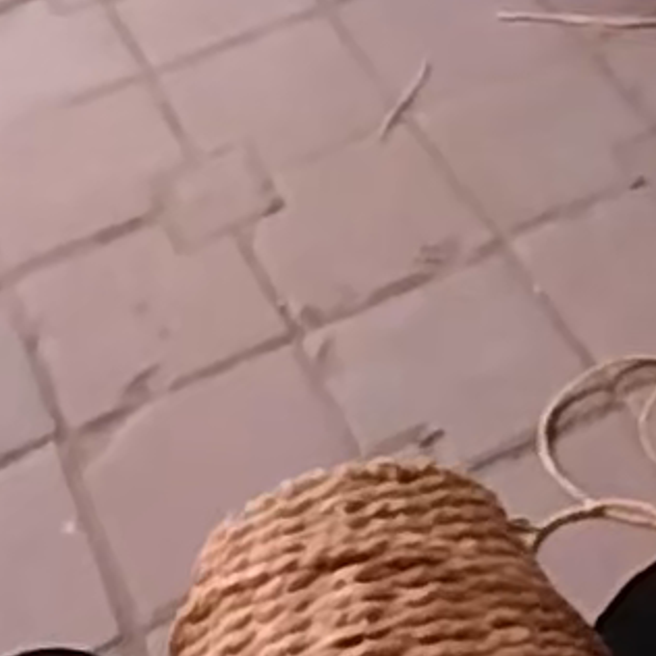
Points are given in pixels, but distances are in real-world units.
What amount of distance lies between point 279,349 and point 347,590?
764 mm

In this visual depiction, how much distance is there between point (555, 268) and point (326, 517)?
785 mm

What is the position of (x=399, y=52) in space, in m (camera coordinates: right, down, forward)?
(0.075, -0.289, 1.478)

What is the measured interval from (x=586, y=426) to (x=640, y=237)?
23.5 cm

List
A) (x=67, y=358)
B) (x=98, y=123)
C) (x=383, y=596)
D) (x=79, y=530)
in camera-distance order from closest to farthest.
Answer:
(x=383, y=596), (x=79, y=530), (x=67, y=358), (x=98, y=123)

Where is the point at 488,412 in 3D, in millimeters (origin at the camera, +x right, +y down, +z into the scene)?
(130, 68, 1141)

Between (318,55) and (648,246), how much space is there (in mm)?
441

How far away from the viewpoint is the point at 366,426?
1.158 m

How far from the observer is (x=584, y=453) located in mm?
1094

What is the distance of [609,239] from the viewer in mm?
1264

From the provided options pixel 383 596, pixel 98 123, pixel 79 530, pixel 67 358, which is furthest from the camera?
pixel 98 123

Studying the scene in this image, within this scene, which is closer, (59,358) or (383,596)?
(383,596)

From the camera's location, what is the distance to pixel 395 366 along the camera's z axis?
1195 mm

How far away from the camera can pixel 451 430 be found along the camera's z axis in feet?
3.726

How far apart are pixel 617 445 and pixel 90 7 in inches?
33.82

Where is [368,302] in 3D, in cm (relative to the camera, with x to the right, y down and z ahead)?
(3.6, -2.3, 124.7)

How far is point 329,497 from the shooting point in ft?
1.642

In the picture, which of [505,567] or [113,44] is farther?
[113,44]

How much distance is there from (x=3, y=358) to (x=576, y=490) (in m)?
0.523

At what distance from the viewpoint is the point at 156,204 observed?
1.364m

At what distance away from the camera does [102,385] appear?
4.051 ft

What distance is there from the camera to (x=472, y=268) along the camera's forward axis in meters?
1.258
